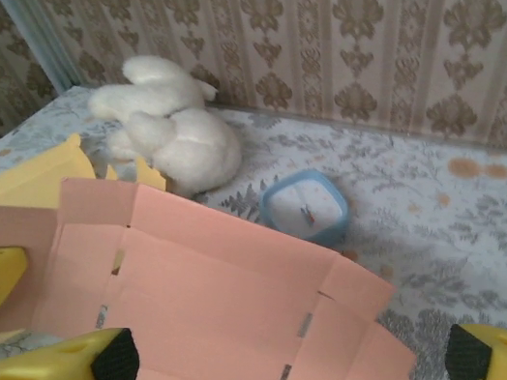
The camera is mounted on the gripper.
For alignment with the small blue container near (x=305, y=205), the direction of travel is right.
In the left-right direction, the blank is displaced from the claw by fifty millimetres left.
Measured along the approach axis, the fingertips are short of the blank by one hundred forty-three millimetres.
